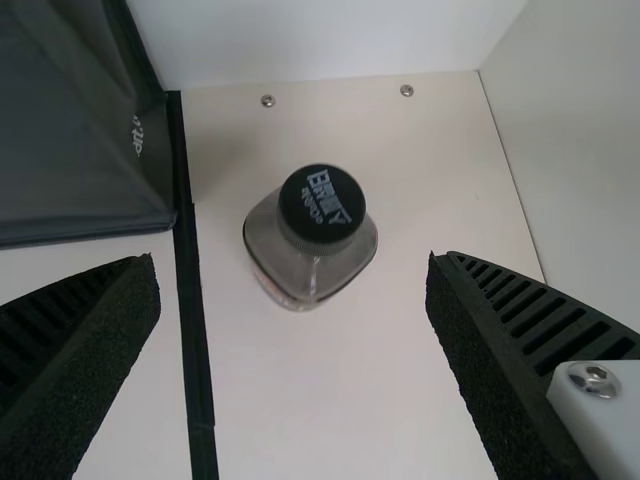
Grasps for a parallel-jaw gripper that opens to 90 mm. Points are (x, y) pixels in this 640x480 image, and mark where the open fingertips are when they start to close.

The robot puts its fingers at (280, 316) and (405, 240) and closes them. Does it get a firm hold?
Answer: No

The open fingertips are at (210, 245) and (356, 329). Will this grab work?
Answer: No

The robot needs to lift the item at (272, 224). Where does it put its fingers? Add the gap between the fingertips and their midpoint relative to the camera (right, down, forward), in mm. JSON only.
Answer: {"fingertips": [[247, 266], [364, 183]], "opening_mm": 76, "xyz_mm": [-6, -9, 202]}

